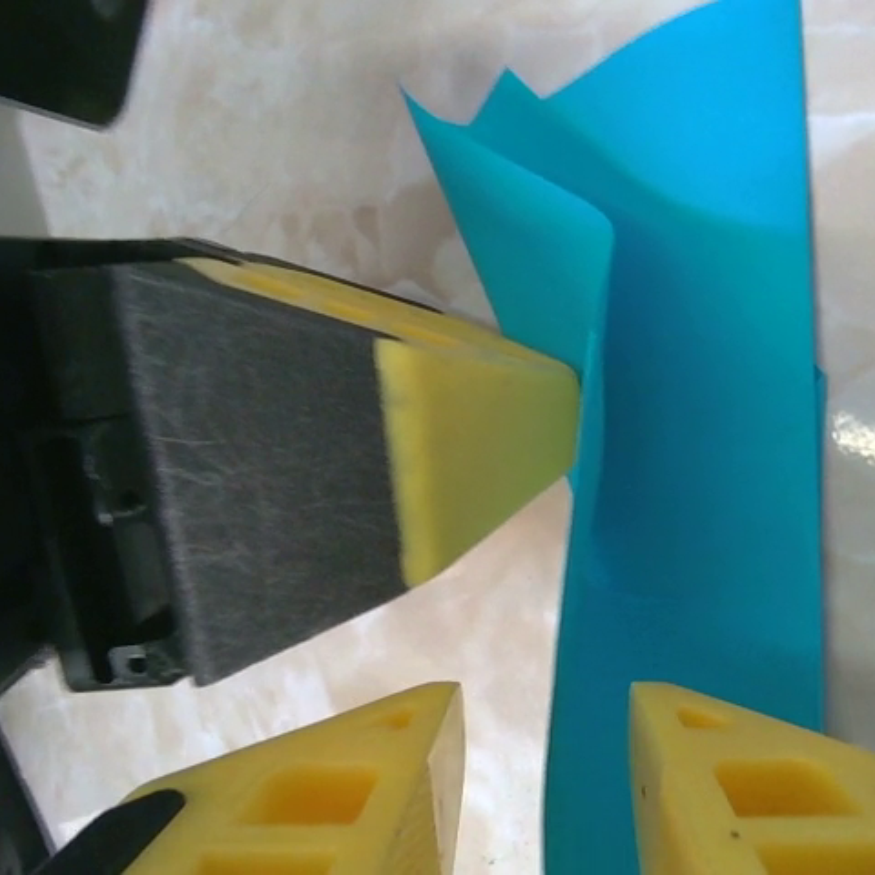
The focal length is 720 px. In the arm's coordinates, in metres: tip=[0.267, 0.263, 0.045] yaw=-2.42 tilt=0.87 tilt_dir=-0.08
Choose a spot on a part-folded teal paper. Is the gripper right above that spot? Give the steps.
Part-folded teal paper: at (629, 208)
Going straight down, the gripper lands at: (678, 676)
Gap right in the picture ≈ -0.005 m
Gap up in the picture ≈ 0.083 m
Picture right, in the arm's axes = (cos(yaw), sin(yaw)) = (cos(-2.42), sin(-2.42)) = (-0.751, -0.661)
Picture up, in the arm's axes = (-sin(yaw), cos(yaw)) = (0.661, -0.751)
Move = gap right · picture right + gap up · picture up = -0.005 · (-0.751, -0.661) + 0.083 · (0.661, -0.751) = (0.059, -0.059) m
Target = tip + move = (0.267, 0.263) + (0.059, -0.059) = (0.326, 0.204) m
Distance to move = √(0.059² + (-0.059)²) = 0.083 m
Lined up (within 0.02 m)? 0.083 ≥ 0.02, so no
